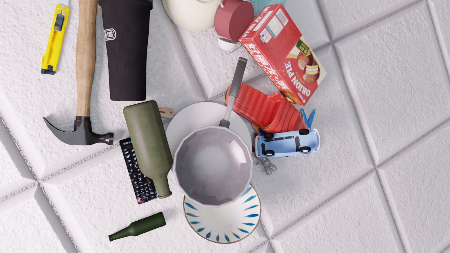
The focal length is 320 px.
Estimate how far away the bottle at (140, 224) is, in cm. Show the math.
Opposite edges: (108, 238), (164, 218)
Actual size across the view ≈ 13.1 cm
Apparent size = √((164 - 108)² + (238 - 218)²) = 59 px
Depth = focal length × actual size / apparent size = 320 × 13.1 / 59 = 71.1 cm
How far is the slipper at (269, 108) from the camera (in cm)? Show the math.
Opposite edges: (233, 106), (306, 126)
Actual size across the view ≈ 19.0 cm
Apparent size = √((306 - 233)² + (126 - 106)²) = 76 px
Depth = focal length × actual size / apparent size = 320 × 19.0 / 76 = 80.0 cm
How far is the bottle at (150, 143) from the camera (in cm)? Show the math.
Opposite edges: (139, 102), (166, 197)
Actual size across the view ≈ 20.9 cm
Apparent size = √((166 - 139)² + (197 - 102)²) = 99 px
Depth = focal length × actual size / apparent size = 320 × 20.9 / 99 = 67.6 cm
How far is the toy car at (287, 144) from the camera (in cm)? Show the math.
Opposite edges: (255, 147), (320, 140)
Actual size across the view ≈ 15.5 cm
Apparent size = √((320 - 255)² + (147 - 140)²) = 65 px
Depth = focal length × actual size / apparent size = 320 × 15.5 / 65 = 76.3 cm
